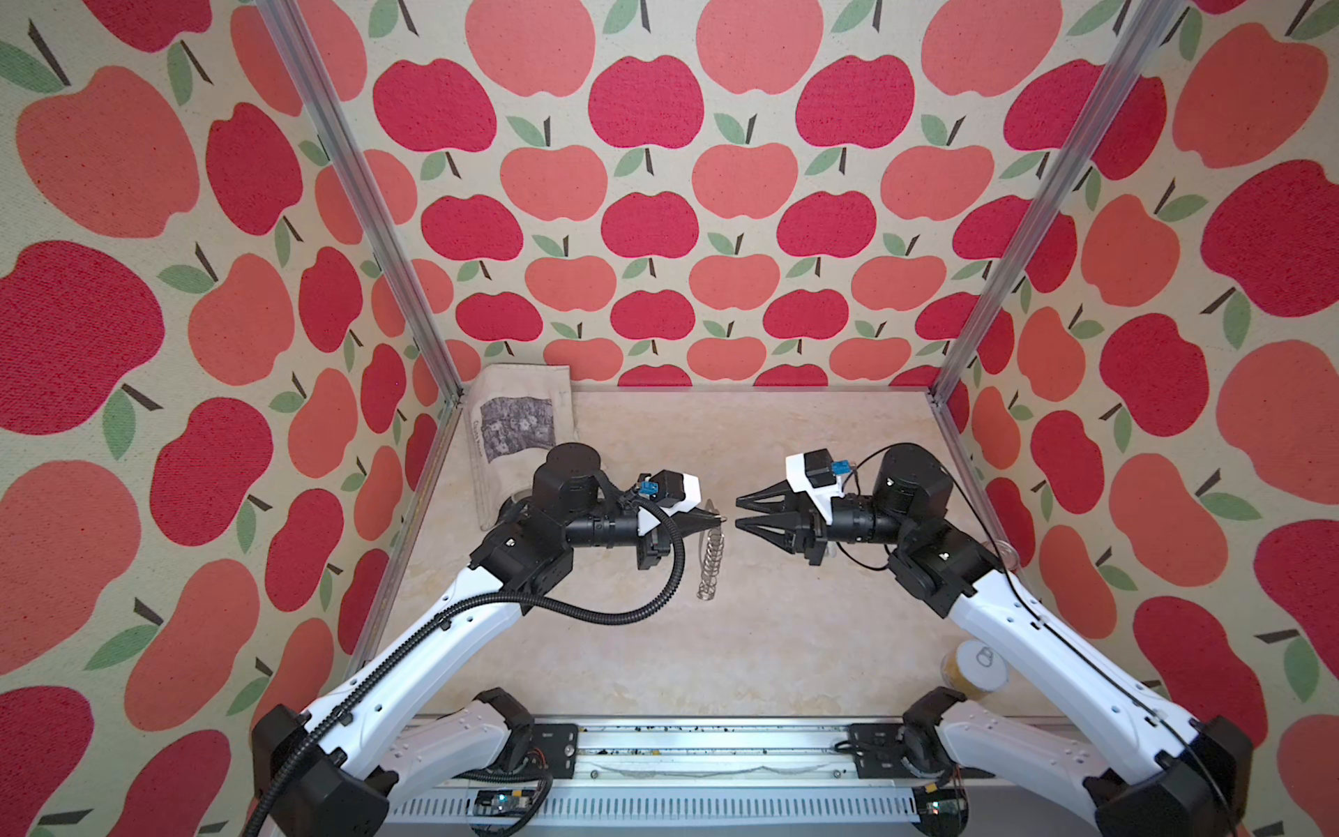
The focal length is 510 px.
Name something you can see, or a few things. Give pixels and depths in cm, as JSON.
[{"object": "front aluminium base rail", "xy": [591, 778], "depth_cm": 73.4}]
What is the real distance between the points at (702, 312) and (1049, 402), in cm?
68.0
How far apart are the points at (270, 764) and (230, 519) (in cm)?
38.4
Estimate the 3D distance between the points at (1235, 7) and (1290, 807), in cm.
92.4
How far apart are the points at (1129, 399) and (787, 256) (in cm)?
60.6
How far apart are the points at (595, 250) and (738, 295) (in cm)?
31.1
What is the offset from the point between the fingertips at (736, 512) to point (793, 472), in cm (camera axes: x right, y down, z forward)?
4.8, -5.5, -8.8
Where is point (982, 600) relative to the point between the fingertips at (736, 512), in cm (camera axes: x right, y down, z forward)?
22.0, 6.5, -13.4
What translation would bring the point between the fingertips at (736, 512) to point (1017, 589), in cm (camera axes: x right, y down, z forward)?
25.8, 5.6, -12.8
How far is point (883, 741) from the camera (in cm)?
75.0
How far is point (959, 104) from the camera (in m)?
0.821
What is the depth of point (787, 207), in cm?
96.0
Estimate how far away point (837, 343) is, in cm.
118.7
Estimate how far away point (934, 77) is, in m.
0.802
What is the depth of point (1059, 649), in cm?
45.5
